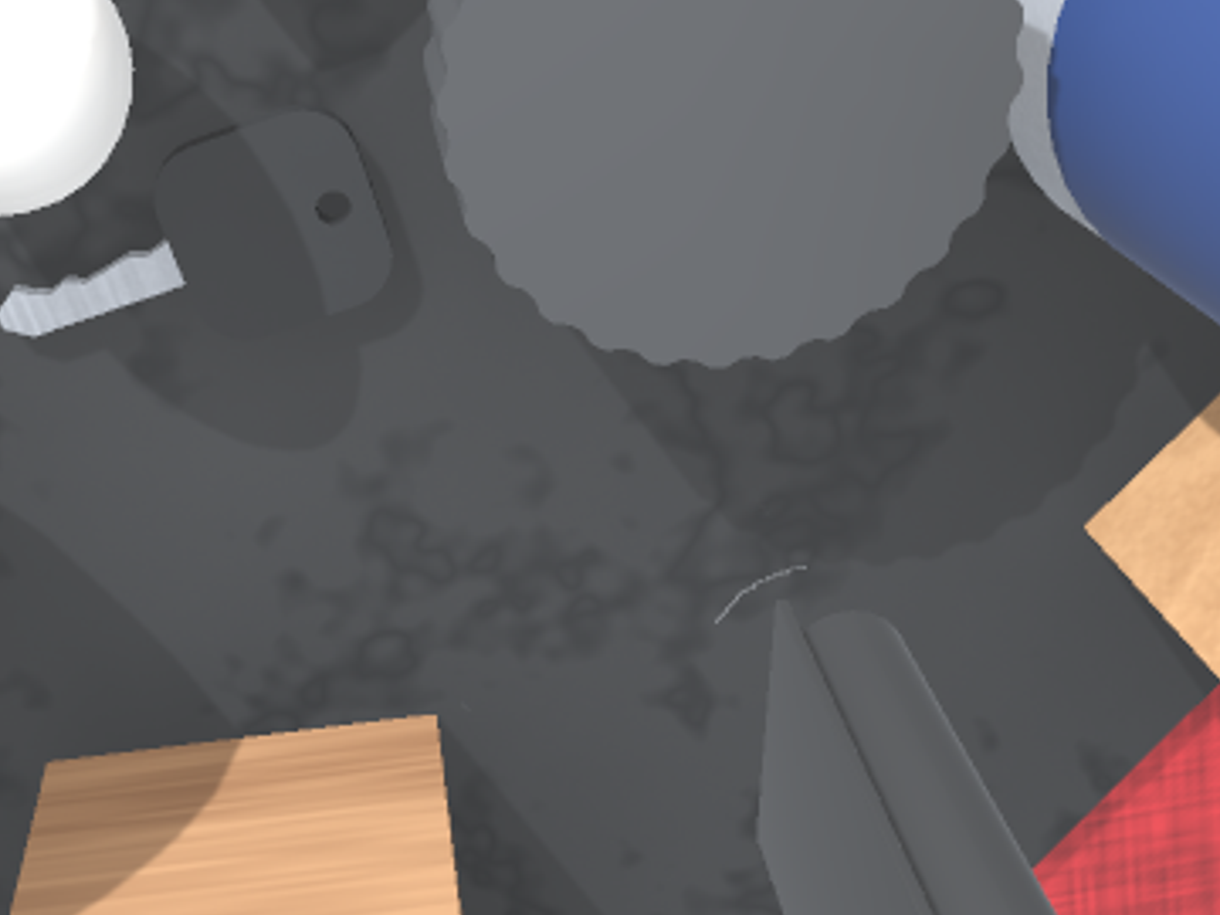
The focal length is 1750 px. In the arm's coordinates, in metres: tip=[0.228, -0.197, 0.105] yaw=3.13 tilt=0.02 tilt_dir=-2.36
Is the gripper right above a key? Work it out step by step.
Key: at (242, 235)
Where the gripper would land: (258, 234)
Gap right in the image ≈ -0.002 m
Gap up in the image ≈ 0.000 m
Image right, in the arm's axes = (cos(yaw), sin(yaw)) = (cos(3.13), sin(3.13)) = (-1.000, 0.012)
Image up, in the arm's axes = (-sin(yaw), cos(yaw)) = (-0.012, -1.000)
Move = gap right × image right + gap up × image up = -0.002 × (-1.000, 0.012) + 0.000 × (-0.012, -1.000) = (0.002, 0.000) m
Goal = tip + move = (0.228, -0.197) + (0.002, 0.000) = (0.230, -0.197) m
Length of the move = √(0.002² + 0.000²) = 0.002 m
Lined up (within 0.02 m)? 0.002 < 0.02, so yes
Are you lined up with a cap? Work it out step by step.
Cap: at (720, 62)
Where the gripper would land: (258, 234)
Gap right in the image ≈ 0.048 m
Gap up in the image ≈ 0.022 m
Image right, in the arm's axes = (cos(yaw), sin(yaw)) = (cos(3.13), sin(3.13)) = (-1.000, 0.012)
Image up, in the arm's axes = (-sin(yaw), cos(yaw)) = (-0.012, -1.000)
Move = gap right × image right + gap up × image up = 0.048 × (-1.000, 0.012) + 0.022 × (-0.012, -1.000) = (-0.048, -0.021) m
Goal = tip + move = (0.228, -0.197) + (-0.048, -0.021) = (0.180, -0.218) m
Length of the move = √((-0.048)² + (-0.021)²) = 0.052 m
Lined up (within 0.02 m)? 0.052 ≥ 0.02, so no
